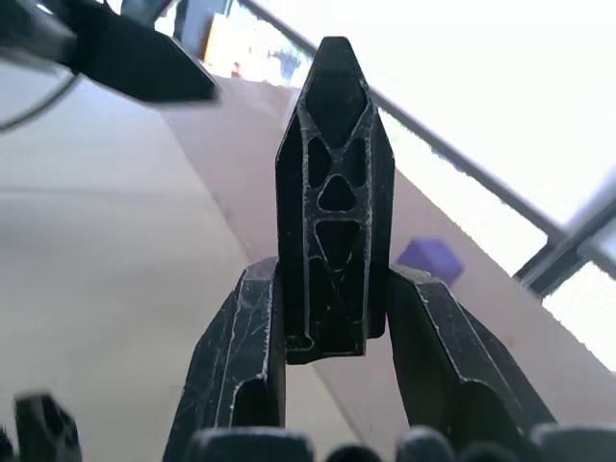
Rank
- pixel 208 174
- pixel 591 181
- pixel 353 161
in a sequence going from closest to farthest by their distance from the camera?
pixel 353 161 → pixel 208 174 → pixel 591 181

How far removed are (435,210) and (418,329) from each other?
57.9 centimetres

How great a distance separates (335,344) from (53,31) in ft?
0.533

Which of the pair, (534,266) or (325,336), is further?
(534,266)

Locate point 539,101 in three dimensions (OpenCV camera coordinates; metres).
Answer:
(0.415, -0.230, 0.688)

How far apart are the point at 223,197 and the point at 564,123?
2.040 ft

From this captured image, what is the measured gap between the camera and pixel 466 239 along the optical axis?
1.915 ft

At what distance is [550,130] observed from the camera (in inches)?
27.02

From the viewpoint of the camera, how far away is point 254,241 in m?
0.387

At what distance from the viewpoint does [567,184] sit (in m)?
0.689

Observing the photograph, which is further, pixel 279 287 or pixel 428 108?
pixel 428 108

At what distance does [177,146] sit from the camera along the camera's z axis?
0.455 m

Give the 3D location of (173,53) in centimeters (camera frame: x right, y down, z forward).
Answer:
(-6.0, -7.6, 16.3)

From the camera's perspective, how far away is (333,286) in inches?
3.35

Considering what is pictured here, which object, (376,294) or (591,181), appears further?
(591,181)

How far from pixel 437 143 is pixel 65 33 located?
2.468 feet

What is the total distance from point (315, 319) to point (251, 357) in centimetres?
2.9

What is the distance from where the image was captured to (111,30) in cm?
16.2

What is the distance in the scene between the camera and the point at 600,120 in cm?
64.0

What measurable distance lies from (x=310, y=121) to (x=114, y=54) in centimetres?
13.5

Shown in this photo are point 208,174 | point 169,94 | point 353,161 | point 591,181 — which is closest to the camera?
point 353,161

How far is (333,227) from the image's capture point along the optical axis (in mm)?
83

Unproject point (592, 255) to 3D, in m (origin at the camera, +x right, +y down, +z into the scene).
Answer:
(0.503, 0.051, 0.675)
